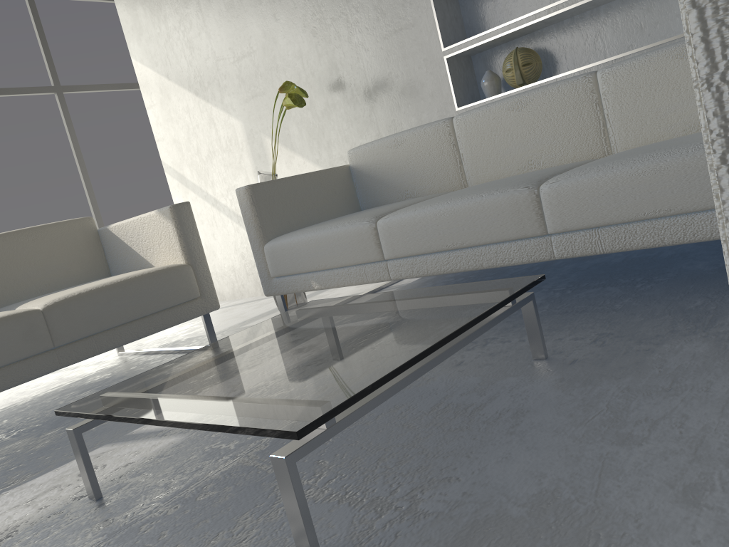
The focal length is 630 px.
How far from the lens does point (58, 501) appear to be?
1.31 meters

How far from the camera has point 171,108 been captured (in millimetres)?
3899

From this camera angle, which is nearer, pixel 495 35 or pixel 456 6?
pixel 495 35

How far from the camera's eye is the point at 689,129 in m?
1.94

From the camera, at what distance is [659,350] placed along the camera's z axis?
4.20 feet

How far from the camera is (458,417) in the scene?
1.21m

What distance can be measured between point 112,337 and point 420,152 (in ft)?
4.47

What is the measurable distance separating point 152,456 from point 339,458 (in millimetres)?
518

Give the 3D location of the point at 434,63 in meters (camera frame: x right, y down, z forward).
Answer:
(0.30, -0.90, 2.69)

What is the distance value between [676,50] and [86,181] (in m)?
4.17

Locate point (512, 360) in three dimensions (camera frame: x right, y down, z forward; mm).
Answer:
(343, 200, 1457)

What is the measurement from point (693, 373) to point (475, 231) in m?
0.79

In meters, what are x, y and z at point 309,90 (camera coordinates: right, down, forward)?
(-0.28, -0.92, 3.17)

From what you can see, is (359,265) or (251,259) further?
(251,259)

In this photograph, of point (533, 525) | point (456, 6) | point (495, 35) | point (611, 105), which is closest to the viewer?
point (533, 525)

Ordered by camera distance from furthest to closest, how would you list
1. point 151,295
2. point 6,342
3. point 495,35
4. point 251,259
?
point 251,259
point 495,35
point 151,295
point 6,342

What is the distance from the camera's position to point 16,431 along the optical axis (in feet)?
6.57

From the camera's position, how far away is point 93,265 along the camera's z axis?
274 centimetres

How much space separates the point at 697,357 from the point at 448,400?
0.48 m

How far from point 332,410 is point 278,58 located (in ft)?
9.00

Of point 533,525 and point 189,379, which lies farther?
point 189,379

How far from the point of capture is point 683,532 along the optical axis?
2.35ft

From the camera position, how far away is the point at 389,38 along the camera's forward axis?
280 cm
